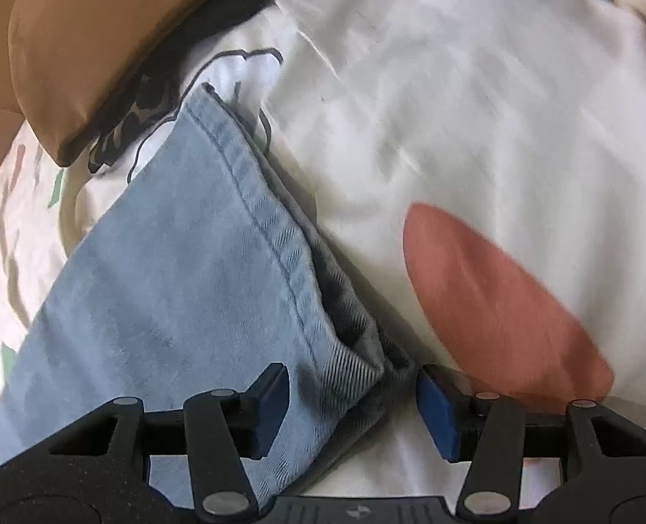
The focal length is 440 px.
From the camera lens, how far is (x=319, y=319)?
153 mm

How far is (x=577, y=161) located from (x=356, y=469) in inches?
5.14

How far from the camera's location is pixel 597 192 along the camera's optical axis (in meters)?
0.117

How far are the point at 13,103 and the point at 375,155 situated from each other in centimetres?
67.1

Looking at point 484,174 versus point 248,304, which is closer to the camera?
point 484,174

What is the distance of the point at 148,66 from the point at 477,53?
0.710 ft

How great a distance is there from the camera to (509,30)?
0.142 metres

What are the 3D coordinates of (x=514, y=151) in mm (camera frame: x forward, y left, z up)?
(137, -65, 38)

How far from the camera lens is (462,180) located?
14.7cm

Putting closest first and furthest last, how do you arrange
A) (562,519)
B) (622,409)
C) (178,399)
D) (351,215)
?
(562,519)
(622,409)
(351,215)
(178,399)

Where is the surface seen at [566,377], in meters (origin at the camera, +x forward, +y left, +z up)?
(0.114, -0.072, -0.035)

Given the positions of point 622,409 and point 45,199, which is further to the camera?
point 45,199

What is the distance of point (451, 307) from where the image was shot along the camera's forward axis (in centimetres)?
14.0

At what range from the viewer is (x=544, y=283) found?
12.4cm

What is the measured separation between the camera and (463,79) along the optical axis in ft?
0.497

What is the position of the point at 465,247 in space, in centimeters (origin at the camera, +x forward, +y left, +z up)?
(14.1, -4.7, 0.5)

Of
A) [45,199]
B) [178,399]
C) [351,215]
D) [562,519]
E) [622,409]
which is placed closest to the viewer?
[562,519]

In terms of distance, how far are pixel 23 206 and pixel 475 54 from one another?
50.8 centimetres

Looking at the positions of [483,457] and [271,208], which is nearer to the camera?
[483,457]

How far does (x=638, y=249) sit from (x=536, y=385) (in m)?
0.052

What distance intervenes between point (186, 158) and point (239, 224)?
0.231 feet

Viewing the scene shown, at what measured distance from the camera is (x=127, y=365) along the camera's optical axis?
0.232 metres

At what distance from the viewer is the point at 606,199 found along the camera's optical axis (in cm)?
11.5
